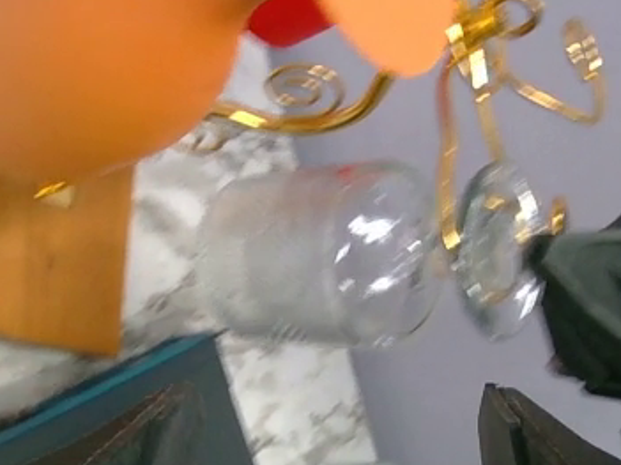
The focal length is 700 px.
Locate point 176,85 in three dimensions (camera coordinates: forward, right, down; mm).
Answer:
(233, -43, -46)

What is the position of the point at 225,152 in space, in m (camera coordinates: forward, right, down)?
(0.649, -0.075, -0.070)

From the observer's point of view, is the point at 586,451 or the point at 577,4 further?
the point at 577,4

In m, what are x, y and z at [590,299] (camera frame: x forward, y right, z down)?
(0.244, 0.102, 0.024)

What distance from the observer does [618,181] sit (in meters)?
0.593

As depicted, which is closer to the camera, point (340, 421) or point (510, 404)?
point (510, 404)

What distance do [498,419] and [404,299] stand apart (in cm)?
11.7

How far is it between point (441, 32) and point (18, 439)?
12.70 inches

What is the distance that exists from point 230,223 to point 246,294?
0.091 feet

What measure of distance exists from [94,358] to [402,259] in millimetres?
316

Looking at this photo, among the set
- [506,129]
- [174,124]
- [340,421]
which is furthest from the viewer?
[340,421]

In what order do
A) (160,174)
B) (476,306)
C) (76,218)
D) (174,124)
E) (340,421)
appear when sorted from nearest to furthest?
1. (476,306)
2. (174,124)
3. (76,218)
4. (160,174)
5. (340,421)

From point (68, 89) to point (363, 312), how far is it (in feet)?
0.394

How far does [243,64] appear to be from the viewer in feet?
2.286

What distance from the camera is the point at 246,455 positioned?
0.528 metres

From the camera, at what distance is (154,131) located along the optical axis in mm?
250

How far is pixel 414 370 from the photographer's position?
743 millimetres

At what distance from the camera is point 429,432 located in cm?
74.7

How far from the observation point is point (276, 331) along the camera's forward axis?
0.265m

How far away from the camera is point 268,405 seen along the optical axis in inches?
24.62

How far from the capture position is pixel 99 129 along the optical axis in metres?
0.246

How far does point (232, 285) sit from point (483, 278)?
96 millimetres
